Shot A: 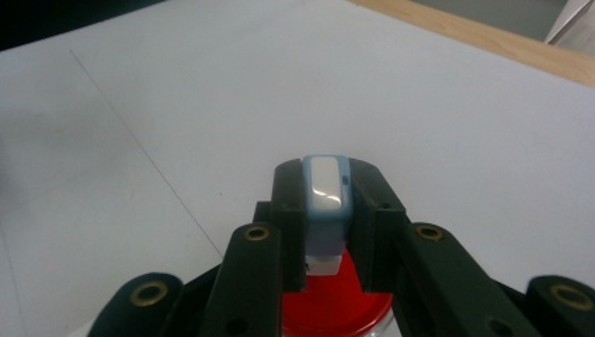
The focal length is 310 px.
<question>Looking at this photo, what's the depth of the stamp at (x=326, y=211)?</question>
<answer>3.4 inches</answer>
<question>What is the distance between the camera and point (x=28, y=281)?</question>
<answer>6.4 inches</answer>
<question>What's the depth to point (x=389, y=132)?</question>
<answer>8.7 inches</answer>
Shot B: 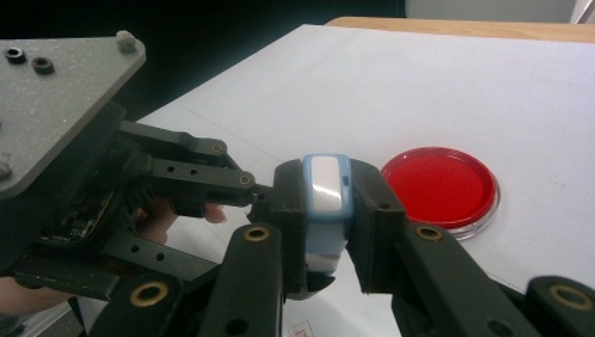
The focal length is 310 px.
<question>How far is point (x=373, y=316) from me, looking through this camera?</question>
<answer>6.8 inches</answer>
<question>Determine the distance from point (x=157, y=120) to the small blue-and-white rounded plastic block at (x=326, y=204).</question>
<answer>16.6 inches</answer>
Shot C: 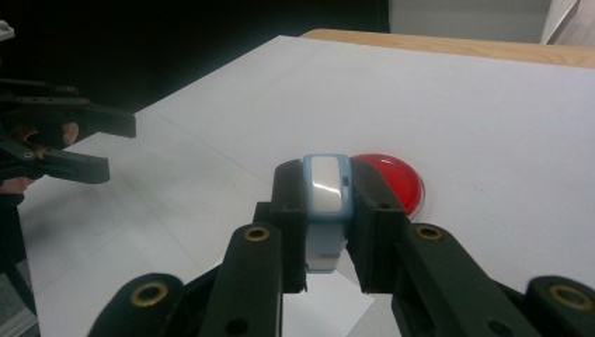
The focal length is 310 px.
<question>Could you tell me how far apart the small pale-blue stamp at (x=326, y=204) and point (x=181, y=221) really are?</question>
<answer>8.7 inches</answer>
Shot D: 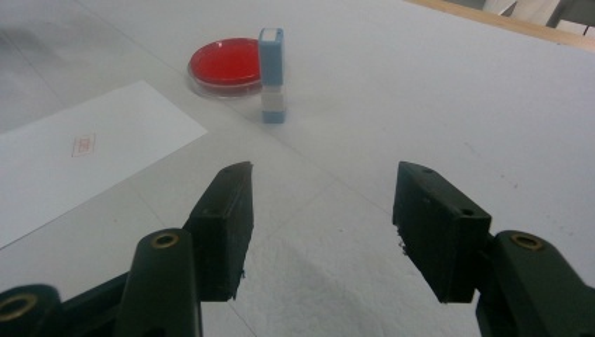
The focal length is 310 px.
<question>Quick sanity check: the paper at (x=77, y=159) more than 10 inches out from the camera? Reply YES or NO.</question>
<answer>NO</answer>
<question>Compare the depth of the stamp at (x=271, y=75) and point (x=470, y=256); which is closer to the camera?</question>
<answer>point (x=470, y=256)</answer>
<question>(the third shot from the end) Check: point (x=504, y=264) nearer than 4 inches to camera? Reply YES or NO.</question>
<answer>NO</answer>
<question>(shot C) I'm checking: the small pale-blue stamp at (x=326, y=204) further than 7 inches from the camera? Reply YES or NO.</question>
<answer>NO</answer>
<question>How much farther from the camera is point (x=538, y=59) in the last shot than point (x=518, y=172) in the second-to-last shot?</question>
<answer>2.4 inches</answer>
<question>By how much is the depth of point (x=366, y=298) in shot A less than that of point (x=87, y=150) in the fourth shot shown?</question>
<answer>3.0 inches</answer>
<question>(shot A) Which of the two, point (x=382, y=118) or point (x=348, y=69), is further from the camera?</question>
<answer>point (x=348, y=69)</answer>
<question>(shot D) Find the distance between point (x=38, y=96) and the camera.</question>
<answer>10.1 inches</answer>
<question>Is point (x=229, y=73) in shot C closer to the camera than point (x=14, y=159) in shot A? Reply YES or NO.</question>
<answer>NO</answer>
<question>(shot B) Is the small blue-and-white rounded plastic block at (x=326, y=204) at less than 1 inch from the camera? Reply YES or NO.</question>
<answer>NO</answer>
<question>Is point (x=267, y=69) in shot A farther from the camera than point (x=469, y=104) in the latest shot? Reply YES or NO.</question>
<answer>YES</answer>
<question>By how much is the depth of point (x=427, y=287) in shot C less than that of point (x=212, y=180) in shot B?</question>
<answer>3.2 inches</answer>
